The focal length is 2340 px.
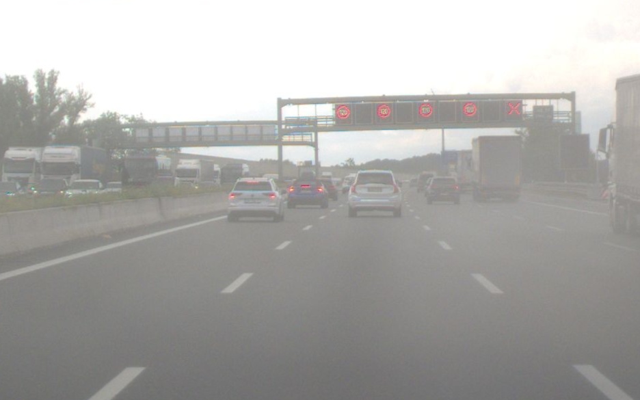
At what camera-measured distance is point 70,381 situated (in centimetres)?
1719

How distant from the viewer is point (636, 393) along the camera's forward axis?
16148mm

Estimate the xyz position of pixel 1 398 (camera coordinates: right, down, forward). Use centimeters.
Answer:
(-212, 131, 1568)

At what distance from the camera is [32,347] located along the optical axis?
67.0 feet

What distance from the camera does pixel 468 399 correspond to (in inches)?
617

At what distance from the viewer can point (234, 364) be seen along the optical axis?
18.7 m

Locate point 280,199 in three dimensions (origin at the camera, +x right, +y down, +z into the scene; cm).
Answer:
(-124, -2, 7484)

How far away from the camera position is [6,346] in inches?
800

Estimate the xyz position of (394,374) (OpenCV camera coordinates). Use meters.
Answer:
(0.57, 1.32, 17.86)

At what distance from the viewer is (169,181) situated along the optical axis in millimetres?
75657

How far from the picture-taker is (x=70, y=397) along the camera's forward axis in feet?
52.2

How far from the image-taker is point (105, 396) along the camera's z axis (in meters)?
15.8
